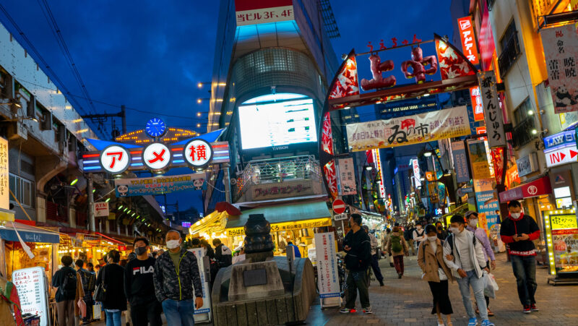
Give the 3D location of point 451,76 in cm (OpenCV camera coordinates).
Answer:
(572, -304, 1702)

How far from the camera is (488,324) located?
269 inches

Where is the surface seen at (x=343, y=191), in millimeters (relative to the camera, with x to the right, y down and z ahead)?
(2701, 1431, 24000)

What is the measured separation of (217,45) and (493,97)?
36.7 meters

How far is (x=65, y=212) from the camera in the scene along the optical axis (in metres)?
23.8

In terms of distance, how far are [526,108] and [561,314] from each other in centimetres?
1250

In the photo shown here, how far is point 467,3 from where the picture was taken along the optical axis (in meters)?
28.1

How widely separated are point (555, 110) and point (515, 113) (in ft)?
29.6

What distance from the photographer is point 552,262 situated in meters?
11.1

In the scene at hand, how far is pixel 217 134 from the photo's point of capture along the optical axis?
25625mm

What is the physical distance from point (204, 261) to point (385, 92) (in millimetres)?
9565

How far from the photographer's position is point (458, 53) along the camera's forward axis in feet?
55.8

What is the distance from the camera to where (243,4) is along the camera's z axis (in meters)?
28.7

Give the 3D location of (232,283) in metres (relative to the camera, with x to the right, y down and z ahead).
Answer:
(-1.08, 2.30, 9.23)

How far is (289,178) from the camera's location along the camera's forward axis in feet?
83.2

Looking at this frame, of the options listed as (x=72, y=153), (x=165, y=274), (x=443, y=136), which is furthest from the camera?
(x=72, y=153)

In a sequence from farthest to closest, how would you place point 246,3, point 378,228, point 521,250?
point 378,228, point 246,3, point 521,250

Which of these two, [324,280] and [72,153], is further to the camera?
[72,153]

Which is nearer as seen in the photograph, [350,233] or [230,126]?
[350,233]

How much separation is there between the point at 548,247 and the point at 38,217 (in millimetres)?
18393

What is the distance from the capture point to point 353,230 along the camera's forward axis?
961 cm

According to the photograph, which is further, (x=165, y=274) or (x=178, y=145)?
(x=178, y=145)

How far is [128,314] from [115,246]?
1530cm
